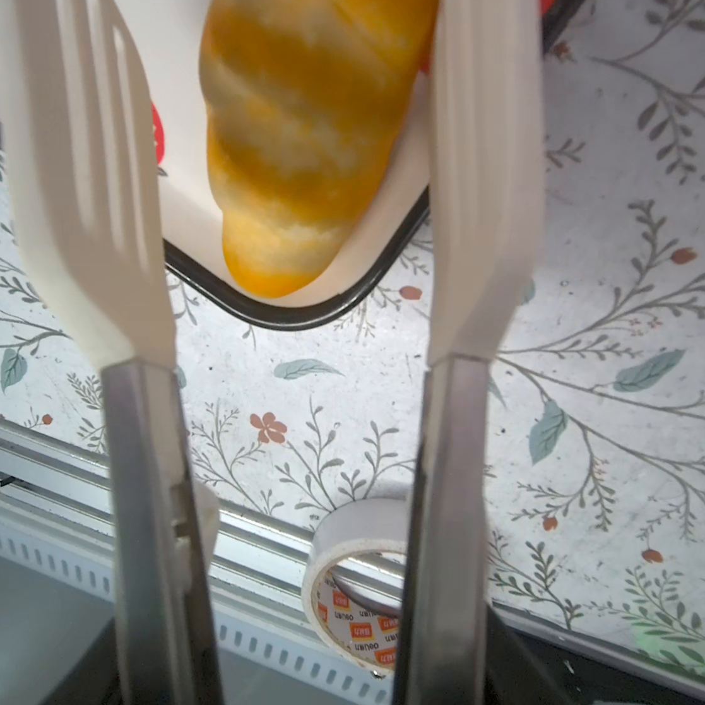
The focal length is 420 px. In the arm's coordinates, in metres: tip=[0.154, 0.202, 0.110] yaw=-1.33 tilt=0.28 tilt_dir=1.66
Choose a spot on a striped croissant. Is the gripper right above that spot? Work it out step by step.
Striped croissant: at (296, 127)
Where the gripper would land: (365, 360)
Offset right in the image: about -0.016 m
Offset up in the image: about 0.084 m
Image right, in the arm's axes = (cos(yaw), sin(yaw)) = (cos(-1.33), sin(-1.33)) = (0.238, -0.971)
Image up, in the arm's axes = (-sin(yaw), cos(yaw)) = (0.971, 0.238)
Move = offset right * image right + offset up * image up = -0.016 * (0.238, -0.971) + 0.084 * (0.971, 0.238) = (0.078, 0.036) m
Target = tip + move = (0.154, 0.202) + (0.078, 0.036) = (0.232, 0.238) m
Distance to move = sqrt(0.078^2 + 0.036^2) = 0.086 m
Lined up (within 0.02 m)? 0.086 >= 0.02, so no
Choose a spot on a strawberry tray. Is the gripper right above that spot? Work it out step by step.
Strawberry tray: at (282, 317)
Where the gripper would land: (365, 360)
Offset right in the image: about -0.030 m
Offset up in the image: about 0.023 m
Image right, in the arm's axes = (cos(yaw), sin(yaw)) = (cos(-1.33), sin(-1.33)) = (0.238, -0.971)
Image up, in the arm's axes = (-sin(yaw), cos(yaw)) = (0.971, 0.238)
Move = offset right * image right + offset up * image up = -0.030 * (0.238, -0.971) + 0.023 * (0.971, 0.238) = (0.015, 0.035) m
Target = tip + move = (0.154, 0.202) + (0.015, 0.035) = (0.169, 0.237) m
Distance to move = sqrt(0.015^2 + 0.035^2) = 0.038 m
Lined up (within 0.02 m)? 0.038 >= 0.02, so no
